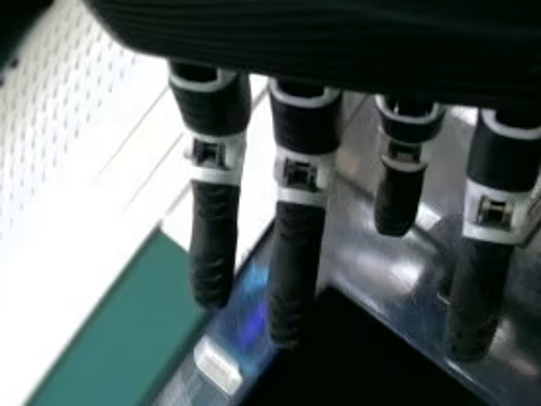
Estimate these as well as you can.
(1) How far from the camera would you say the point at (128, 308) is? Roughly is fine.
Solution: around 74 centimetres
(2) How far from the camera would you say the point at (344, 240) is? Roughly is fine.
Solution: around 28 centimetres
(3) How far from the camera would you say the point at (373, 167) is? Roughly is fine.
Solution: around 26 centimetres
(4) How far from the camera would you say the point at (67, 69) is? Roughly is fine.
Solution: around 85 centimetres
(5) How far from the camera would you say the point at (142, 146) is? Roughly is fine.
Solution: around 79 centimetres
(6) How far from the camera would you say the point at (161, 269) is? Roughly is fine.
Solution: around 74 centimetres
